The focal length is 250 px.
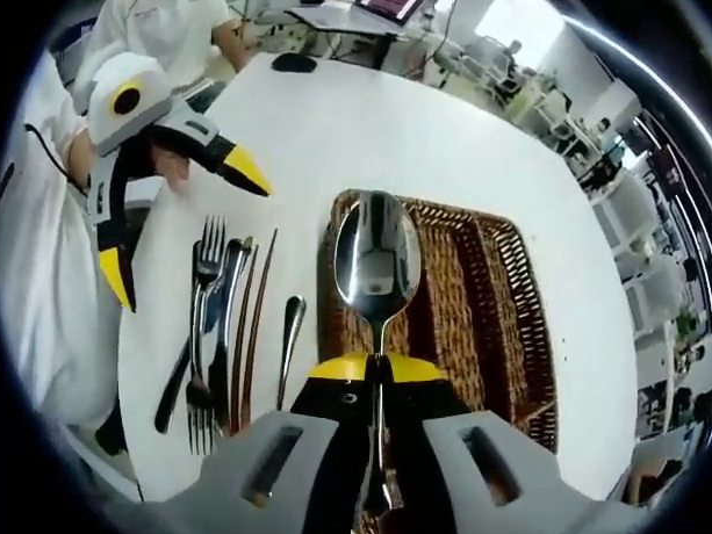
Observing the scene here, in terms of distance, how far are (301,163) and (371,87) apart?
32.6 centimetres

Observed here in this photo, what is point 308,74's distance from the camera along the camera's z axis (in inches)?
16.31

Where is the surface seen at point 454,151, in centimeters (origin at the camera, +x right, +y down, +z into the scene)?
(18.9, -22.3, 41.0)

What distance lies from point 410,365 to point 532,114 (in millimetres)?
3721

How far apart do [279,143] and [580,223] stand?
0.806 metres

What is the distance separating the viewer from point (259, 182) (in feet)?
0.632

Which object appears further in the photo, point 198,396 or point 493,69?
point 493,69

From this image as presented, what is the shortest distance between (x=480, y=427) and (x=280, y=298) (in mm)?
201

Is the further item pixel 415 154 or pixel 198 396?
pixel 415 154

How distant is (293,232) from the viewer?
255 millimetres

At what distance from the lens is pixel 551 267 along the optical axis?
352 millimetres

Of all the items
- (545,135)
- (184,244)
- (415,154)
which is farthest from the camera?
(545,135)

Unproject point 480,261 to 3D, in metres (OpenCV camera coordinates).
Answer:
(0.141, -0.005, 0.254)

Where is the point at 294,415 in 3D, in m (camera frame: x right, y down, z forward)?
(-0.020, 0.046, 0.065)

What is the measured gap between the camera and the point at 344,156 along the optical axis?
324mm

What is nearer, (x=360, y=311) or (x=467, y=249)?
(x=360, y=311)

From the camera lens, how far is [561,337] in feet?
0.953

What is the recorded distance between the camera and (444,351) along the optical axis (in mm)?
233

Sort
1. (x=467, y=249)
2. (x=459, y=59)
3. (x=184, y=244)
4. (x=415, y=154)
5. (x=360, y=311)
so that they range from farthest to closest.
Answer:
(x=459, y=59) → (x=415, y=154) → (x=467, y=249) → (x=184, y=244) → (x=360, y=311)

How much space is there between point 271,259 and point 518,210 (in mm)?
440

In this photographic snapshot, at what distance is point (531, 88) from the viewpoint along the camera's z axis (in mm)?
2110

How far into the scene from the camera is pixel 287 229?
25.5 cm

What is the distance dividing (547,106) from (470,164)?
11.003 ft
